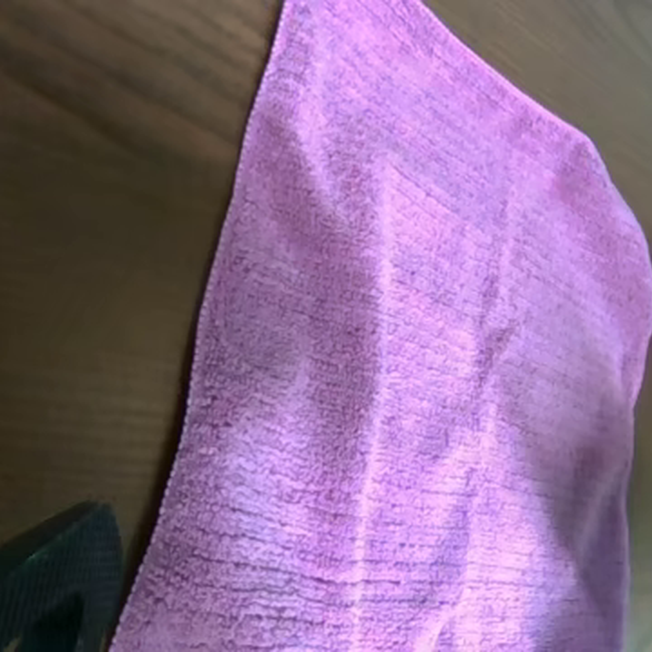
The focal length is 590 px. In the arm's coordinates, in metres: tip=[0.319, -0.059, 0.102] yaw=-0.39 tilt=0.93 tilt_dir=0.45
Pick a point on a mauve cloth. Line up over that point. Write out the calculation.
Mauve cloth: pixel (393, 508)
Where the gripper would land: (133, 485)
Error right in the picture ≈ 0.107 m
Error up in the picture ≈ -0.014 m
Picture right, in the arm's axes = (cos(yaw), sin(yaw)) = (cos(-0.39), sin(-0.39)) = (0.925, -0.380)
Picture up, in the arm's axes = (-sin(yaw), cos(yaw)) = (0.380, 0.925)
Move = error right × picture right + error up × picture up = 0.107 × (0.925, -0.380) + (-0.014) × (0.380, 0.925) = (0.094, -0.054) m
New position = tip + move = (0.319, -0.059) + (0.094, -0.054) = (0.413, -0.113) m
Length of the move = √(0.094² + (-0.054)²) = 0.108 m
Lined up to begin with (within 0.02 m)? 0.108 ≥ 0.02, so no
